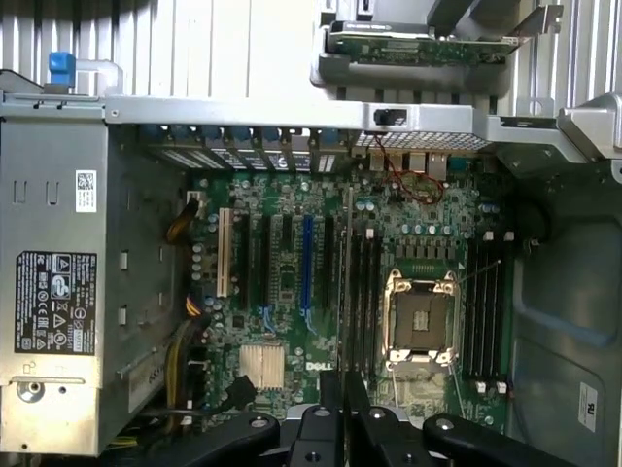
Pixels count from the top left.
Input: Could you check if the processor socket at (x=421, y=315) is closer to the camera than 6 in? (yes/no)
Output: no
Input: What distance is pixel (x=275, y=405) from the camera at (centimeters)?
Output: 38.7
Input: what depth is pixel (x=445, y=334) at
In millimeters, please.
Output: 385
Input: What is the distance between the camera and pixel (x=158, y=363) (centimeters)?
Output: 33.2
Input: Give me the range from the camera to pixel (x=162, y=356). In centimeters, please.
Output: 34.1
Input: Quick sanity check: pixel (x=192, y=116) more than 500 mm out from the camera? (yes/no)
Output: no
